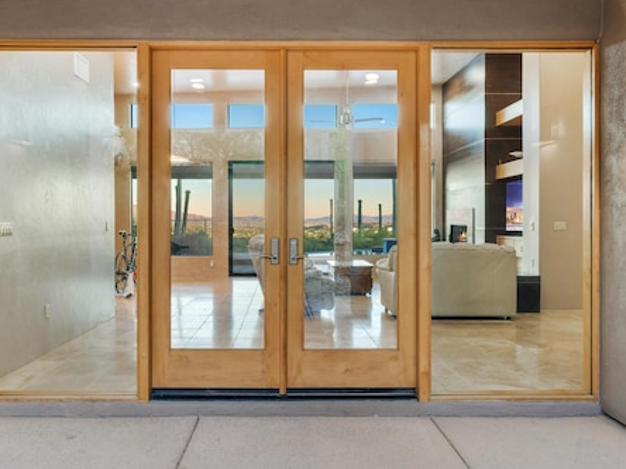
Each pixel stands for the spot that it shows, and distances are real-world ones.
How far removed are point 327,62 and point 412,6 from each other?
26.1 inches

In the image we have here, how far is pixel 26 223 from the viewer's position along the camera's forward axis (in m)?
4.25

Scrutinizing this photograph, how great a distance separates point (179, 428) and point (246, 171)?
68.4 inches

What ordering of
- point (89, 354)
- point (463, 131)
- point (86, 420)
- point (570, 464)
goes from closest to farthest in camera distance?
point (570, 464) < point (86, 420) < point (89, 354) < point (463, 131)

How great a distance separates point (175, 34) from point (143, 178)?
38.9 inches

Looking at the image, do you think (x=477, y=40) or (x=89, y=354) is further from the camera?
(x=89, y=354)

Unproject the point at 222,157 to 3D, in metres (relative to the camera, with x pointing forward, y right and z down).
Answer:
(3.40, -0.64, -0.54)

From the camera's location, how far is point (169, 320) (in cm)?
339

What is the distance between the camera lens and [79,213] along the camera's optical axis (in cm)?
530

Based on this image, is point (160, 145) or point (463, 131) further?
point (463, 131)

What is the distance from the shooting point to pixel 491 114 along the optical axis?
26.9 feet

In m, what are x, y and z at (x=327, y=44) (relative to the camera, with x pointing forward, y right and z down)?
(3.31, 0.10, -1.29)

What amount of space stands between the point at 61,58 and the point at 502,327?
562 centimetres

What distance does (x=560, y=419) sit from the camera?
10.8ft

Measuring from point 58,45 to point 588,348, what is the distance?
417 cm

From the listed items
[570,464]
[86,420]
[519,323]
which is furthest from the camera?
[519,323]

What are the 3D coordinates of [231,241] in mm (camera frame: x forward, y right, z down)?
(3463, -576, 48)

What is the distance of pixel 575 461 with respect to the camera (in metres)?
2.71

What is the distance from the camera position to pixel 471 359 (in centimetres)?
447

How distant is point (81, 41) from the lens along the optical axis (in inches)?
128

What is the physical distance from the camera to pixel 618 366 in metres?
3.16

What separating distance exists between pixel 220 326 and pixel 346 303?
90 centimetres

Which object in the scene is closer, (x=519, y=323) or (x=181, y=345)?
(x=181, y=345)
